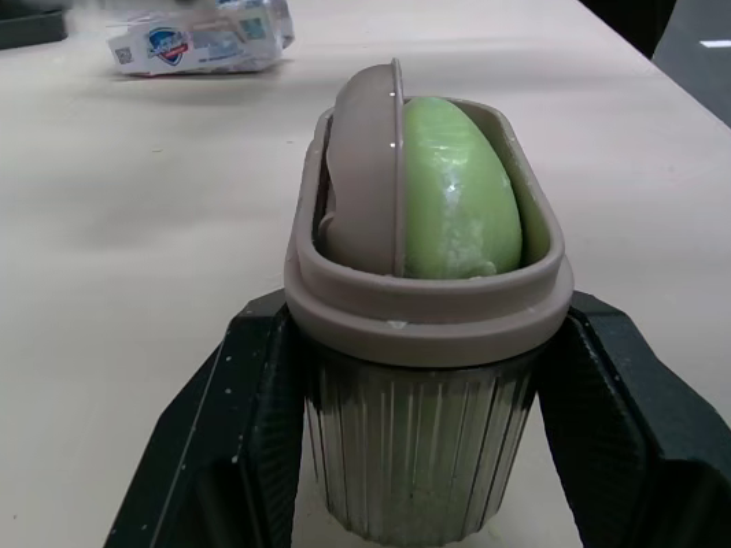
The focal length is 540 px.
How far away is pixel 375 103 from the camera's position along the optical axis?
0.281ft

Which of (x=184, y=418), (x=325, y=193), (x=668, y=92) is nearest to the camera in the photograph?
(x=184, y=418)

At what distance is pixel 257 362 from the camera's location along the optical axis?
6.9cm

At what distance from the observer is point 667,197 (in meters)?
0.246

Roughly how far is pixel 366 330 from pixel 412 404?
0.013 meters

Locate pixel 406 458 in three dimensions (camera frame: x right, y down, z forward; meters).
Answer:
(0.007, 0.029, 0.085)

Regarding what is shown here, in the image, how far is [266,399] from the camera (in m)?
0.065

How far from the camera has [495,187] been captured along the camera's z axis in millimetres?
81

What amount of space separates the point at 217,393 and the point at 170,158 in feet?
0.825

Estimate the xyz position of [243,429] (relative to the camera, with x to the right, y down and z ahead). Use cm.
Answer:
(-1.4, 1.8, 6.1)

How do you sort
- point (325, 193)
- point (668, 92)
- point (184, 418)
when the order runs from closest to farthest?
point (184, 418), point (325, 193), point (668, 92)

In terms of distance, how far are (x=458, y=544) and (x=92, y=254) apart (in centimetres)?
18.2

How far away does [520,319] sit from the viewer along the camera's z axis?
0.228 feet

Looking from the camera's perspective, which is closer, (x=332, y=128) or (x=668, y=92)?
(x=332, y=128)

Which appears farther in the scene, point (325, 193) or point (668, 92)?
point (668, 92)

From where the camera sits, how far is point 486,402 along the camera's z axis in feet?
0.245

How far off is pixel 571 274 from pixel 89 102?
14.34 inches

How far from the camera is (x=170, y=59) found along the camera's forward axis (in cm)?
36.3

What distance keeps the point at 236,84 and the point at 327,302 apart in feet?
1.105

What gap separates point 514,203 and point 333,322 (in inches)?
1.39

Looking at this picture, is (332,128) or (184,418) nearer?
(184,418)

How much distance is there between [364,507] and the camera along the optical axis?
10.0 centimetres

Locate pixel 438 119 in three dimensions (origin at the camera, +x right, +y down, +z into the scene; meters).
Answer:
(0.012, -0.026, 0.089)
